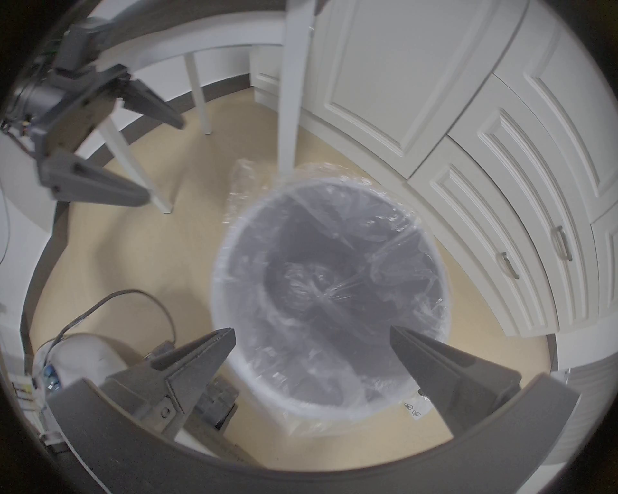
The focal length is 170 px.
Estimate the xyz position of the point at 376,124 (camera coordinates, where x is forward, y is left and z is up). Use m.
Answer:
(0.381, -0.188, 0.342)

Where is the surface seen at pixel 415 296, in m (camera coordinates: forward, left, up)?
(0.156, -0.113, -0.052)

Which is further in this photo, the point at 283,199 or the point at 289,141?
the point at 289,141

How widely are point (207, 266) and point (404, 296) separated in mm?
386

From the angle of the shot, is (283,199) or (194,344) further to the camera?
(283,199)

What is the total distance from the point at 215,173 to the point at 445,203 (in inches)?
26.73

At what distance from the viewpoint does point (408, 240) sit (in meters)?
0.164

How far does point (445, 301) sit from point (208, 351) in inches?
7.95

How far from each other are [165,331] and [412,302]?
46.9cm

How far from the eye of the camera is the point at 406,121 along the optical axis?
1.047 feet

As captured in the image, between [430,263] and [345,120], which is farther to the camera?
[345,120]

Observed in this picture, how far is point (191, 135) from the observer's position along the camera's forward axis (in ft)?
1.644

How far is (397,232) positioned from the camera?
0.553 ft

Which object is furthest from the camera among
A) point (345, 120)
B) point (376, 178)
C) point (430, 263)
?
point (376, 178)

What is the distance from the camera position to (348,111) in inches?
16.15

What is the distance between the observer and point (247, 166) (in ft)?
1.540

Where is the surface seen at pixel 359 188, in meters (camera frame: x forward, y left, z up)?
(0.169, -0.054, 0.063)

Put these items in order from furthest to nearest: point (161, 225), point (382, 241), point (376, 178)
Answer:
1. point (376, 178)
2. point (161, 225)
3. point (382, 241)

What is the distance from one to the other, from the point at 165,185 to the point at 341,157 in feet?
1.965

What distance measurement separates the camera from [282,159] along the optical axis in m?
0.252

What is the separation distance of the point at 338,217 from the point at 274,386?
0.183m

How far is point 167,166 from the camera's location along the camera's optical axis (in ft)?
1.423

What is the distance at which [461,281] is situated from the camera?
0.433 metres
